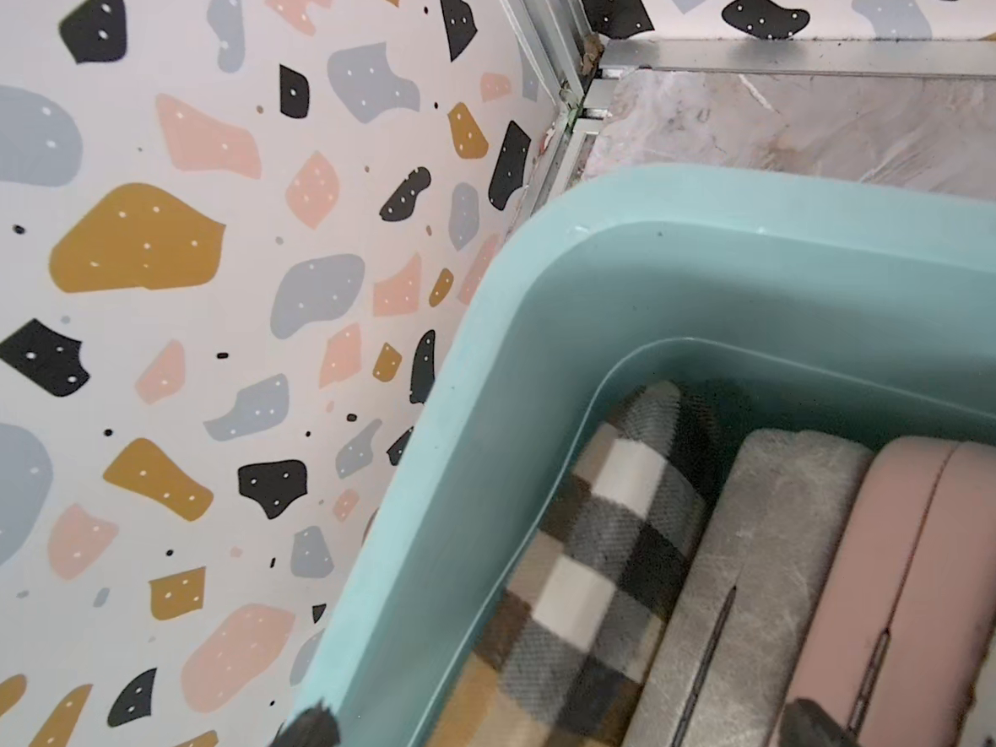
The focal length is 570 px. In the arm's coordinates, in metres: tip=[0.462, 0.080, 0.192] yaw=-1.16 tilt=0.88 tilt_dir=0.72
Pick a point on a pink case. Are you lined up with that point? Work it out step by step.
Pink case: at (919, 568)
Spot straight below the gripper: (569, 727)
Error right in the image ≈ 0.064 m
Error up in the image ≈ 0.025 m
Image right, in the arm's axes = (cos(yaw), sin(yaw)) = (cos(-1.16), sin(-1.16)) = (0.399, -0.917)
Image up, in the arm's axes = (-sin(yaw), cos(yaw)) = (0.917, 0.399)
Move = error right × image right + error up × image up = 0.064 × (0.399, -0.917) + 0.025 × (0.917, 0.399) = (0.048, -0.049) m
Goal = tip + move = (0.462, 0.080) + (0.048, -0.049) = (0.510, 0.031) m
Distance to move = √(0.048² + (-0.049)²) = 0.069 m
Lined up (within 0.02 m)? 0.069 ≥ 0.02, so no
